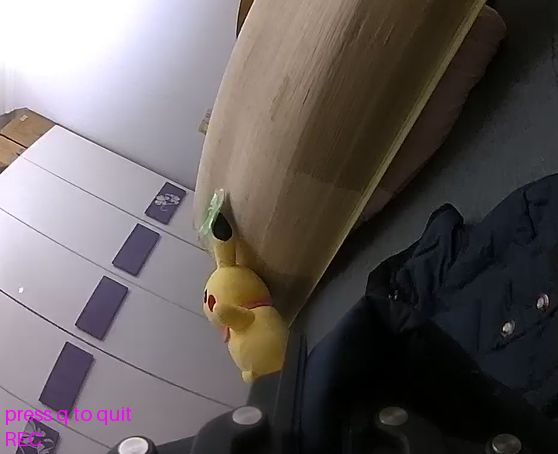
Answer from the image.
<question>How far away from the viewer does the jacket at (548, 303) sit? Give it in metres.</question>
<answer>0.219</answer>
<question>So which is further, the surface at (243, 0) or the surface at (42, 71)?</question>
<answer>surface at (42, 71)</answer>
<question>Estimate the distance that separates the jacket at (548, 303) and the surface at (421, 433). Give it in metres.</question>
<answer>0.227</answer>
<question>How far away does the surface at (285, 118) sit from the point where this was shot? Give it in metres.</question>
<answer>0.649</answer>
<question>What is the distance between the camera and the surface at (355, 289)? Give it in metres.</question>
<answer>0.681</answer>
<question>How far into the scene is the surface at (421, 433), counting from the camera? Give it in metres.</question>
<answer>0.069</answer>
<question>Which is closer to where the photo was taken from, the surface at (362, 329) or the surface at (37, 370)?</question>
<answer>surface at (362, 329)</answer>
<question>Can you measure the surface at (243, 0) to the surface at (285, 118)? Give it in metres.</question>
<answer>1.145</answer>
